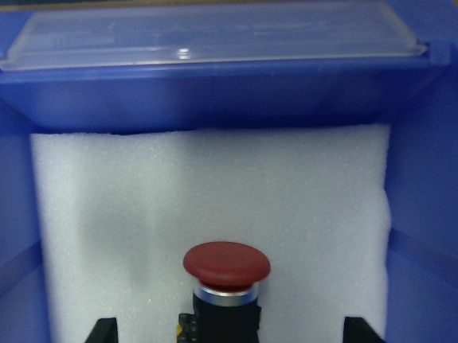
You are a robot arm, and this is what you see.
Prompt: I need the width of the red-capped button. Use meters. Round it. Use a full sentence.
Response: The width across the red-capped button works out to 0.04 metres.

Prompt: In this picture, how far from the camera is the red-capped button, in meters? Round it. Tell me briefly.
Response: The camera depth at the red-capped button is 0.16 metres.

